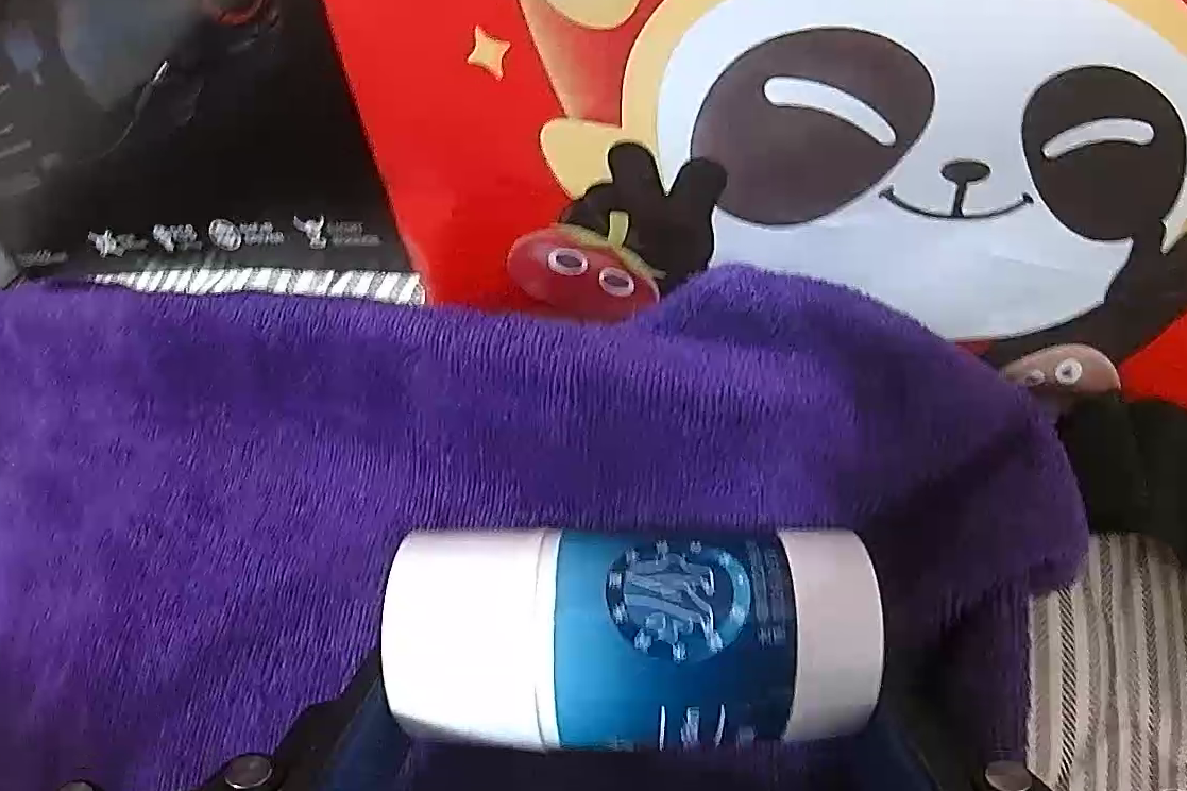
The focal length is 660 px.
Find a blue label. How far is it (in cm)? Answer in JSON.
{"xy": [677, 633], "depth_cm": 9.2}
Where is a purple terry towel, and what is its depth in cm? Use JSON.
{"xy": [139, 512], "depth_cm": 13.6}
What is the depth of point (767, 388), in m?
0.11
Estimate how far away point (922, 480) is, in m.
0.10
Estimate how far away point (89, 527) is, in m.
0.14
